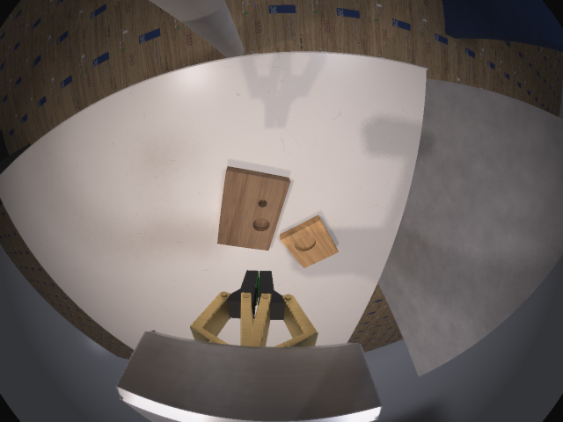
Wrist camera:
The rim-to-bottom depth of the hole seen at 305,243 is 0.2 inches.
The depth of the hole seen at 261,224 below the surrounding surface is 0.4 inches.
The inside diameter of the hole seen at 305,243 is 1.3 inches.
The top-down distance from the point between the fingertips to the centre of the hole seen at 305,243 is 3.9 inches.
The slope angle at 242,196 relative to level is 0°.
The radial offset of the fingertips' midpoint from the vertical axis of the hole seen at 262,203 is 0.3 inches.
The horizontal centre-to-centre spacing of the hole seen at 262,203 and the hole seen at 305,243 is 3.8 inches.
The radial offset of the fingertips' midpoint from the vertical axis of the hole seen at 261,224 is 1.3 inches.
